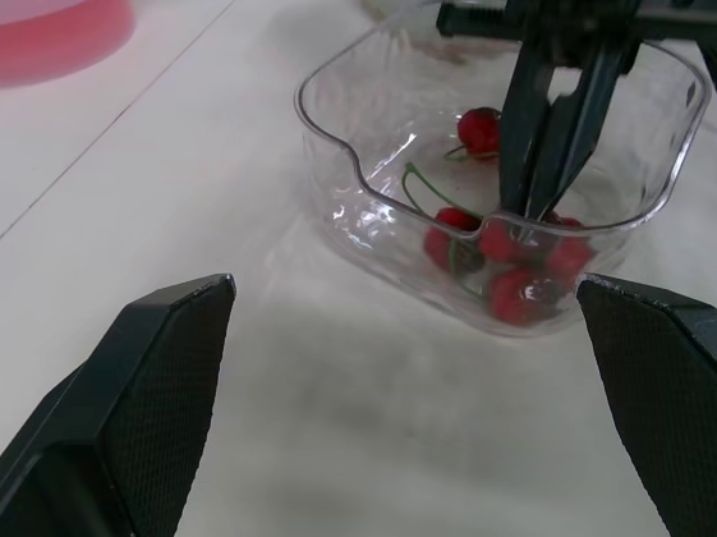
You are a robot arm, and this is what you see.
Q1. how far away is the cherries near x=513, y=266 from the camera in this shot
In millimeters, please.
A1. roughly 219 millimeters

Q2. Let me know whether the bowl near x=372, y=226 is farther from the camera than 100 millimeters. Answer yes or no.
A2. yes

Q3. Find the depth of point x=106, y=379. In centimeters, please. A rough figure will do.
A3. roughly 6 centimeters

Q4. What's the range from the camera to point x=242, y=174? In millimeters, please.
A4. roughly 293 millimeters

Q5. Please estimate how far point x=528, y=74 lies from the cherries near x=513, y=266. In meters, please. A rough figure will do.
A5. roughly 0.08 meters

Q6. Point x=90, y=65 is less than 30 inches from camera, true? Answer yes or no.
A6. yes

